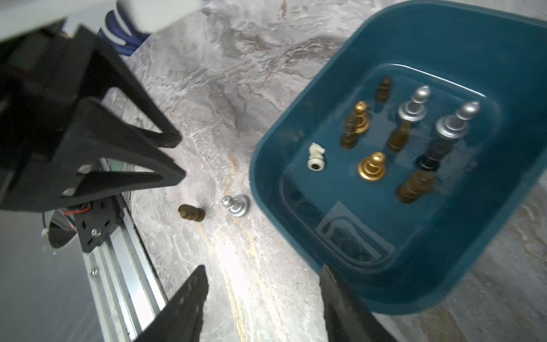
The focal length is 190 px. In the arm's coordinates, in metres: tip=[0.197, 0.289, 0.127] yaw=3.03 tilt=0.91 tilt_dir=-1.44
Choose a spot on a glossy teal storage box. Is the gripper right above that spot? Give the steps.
Glossy teal storage box: at (401, 251)
Where the gripper would land: (298, 266)
Error right in the picture: about 0.095 m
Error up in the picture: about 0.014 m
Picture right, in the arm's axes = (cos(yaw), sin(yaw)) = (cos(3.03), sin(3.03)) = (-0.994, 0.111)
Picture up, in the arm's axes = (-sin(yaw), cos(yaw)) = (-0.111, -0.994)
Move = error right * picture right + error up * picture up = 0.095 * (-0.994, 0.111) + 0.014 * (-0.111, -0.994) = (-0.096, -0.003) m
Target = tip + move = (0.197, 0.289) + (-0.096, -0.003) = (0.101, 0.286) m
Length of the move = sqrt((-0.096)^2 + (-0.003)^2) = 0.096 m
Lined up (within 0.02 m)? 0.096 >= 0.02, so no
